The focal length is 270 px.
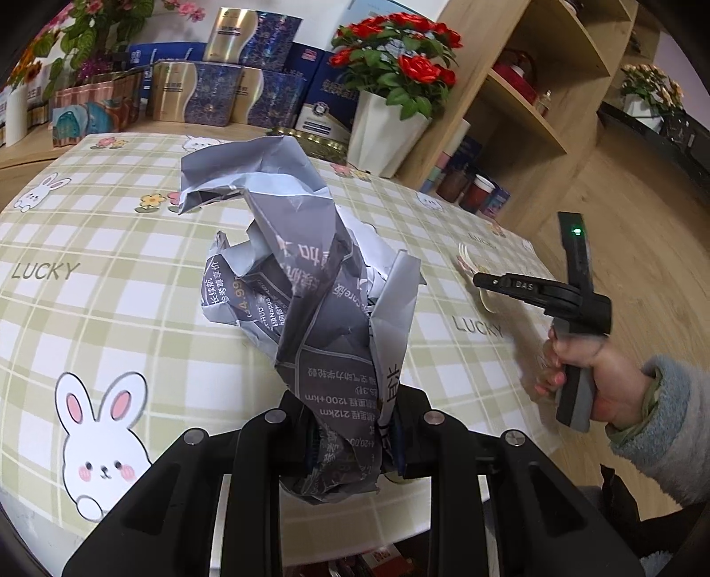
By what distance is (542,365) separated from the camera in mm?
307

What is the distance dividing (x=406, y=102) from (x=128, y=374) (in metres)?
0.54

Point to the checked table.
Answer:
(111,320)

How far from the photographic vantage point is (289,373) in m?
0.08

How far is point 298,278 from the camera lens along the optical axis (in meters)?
0.07

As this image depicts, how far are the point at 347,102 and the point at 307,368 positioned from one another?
79.6 centimetres

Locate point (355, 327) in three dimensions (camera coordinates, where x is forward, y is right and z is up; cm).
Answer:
(8.2, 0.1, -1.0)

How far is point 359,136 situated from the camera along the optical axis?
0.54 m

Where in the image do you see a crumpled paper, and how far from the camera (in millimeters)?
(306, 284), 72 millimeters

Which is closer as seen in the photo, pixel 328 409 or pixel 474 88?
pixel 328 409

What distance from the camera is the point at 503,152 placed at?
2.604 feet

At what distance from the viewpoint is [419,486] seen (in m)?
0.15

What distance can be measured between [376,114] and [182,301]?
525 mm

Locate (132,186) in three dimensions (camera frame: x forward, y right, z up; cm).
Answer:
(22.8, -26.4, 13.0)

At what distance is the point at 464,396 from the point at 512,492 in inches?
7.47

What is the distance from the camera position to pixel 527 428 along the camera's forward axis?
8.55 inches

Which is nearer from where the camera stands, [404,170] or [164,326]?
[164,326]

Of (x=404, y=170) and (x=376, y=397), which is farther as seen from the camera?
(x=404, y=170)

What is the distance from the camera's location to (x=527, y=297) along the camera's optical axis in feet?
0.76
